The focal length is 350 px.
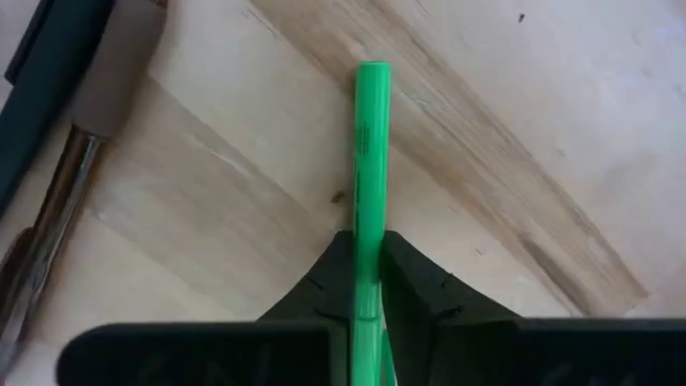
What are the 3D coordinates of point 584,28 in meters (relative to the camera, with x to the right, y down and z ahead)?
(0.067, -0.045, 0.096)

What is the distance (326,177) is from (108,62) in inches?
2.43

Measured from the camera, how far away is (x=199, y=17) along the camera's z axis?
0.283ft

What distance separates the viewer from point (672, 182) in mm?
114

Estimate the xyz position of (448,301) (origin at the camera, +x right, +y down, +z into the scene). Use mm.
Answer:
(20, 20, 65)

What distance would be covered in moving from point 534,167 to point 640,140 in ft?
0.11

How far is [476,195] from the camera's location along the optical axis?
109mm

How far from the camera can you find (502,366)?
0.144ft

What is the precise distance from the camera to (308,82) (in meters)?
0.09

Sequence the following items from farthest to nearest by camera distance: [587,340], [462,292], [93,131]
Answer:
[93,131]
[462,292]
[587,340]

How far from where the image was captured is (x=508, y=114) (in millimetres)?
101

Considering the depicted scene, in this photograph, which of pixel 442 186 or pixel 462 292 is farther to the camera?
pixel 442 186

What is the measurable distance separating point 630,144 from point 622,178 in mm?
11

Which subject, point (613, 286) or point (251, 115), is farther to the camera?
point (613, 286)

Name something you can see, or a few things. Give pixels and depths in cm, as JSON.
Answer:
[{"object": "green pen", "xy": [369, 171], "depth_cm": 9.6}]

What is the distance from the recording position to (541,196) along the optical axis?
111 mm

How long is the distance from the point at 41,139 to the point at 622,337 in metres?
0.12

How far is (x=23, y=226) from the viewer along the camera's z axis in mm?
99
